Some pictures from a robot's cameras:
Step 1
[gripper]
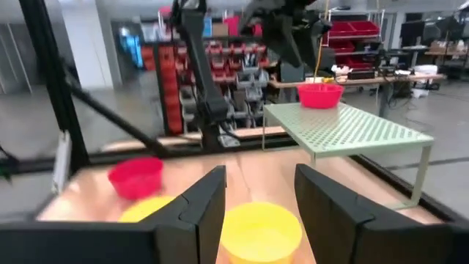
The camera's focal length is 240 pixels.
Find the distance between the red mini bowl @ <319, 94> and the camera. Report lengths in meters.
0.590 metres
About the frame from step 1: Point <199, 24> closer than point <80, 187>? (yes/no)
no
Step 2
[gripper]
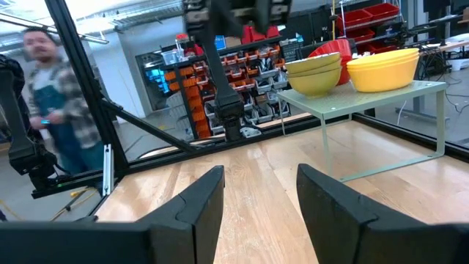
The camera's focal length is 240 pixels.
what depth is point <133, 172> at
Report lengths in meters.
0.725 metres
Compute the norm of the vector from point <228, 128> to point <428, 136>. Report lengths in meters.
0.488 metres
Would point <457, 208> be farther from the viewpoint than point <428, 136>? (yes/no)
no
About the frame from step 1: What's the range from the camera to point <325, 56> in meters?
3.052 metres
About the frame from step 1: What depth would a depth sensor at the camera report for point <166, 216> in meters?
0.060 metres
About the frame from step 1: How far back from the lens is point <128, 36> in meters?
4.412 metres
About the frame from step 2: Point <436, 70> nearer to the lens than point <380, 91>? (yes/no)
no
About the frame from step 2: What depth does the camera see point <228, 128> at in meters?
0.736 metres
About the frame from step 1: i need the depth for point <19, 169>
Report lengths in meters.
0.617 metres
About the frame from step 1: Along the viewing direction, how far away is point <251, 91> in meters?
2.267 metres
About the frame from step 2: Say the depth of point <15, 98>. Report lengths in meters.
0.654 metres
